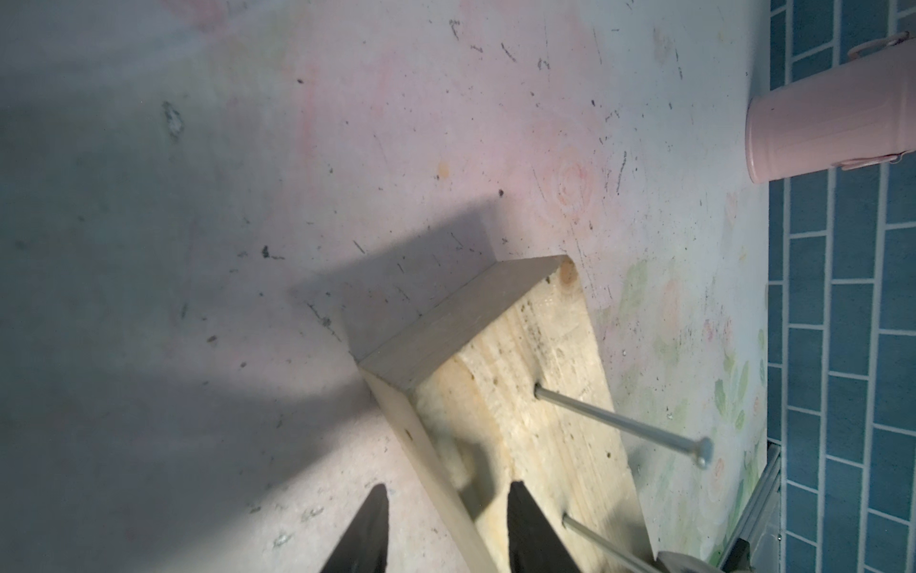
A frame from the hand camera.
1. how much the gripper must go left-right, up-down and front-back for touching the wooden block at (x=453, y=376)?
Right: 0 cm; up: 3 cm; forward: 1 cm
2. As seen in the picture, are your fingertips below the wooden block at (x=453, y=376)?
Yes
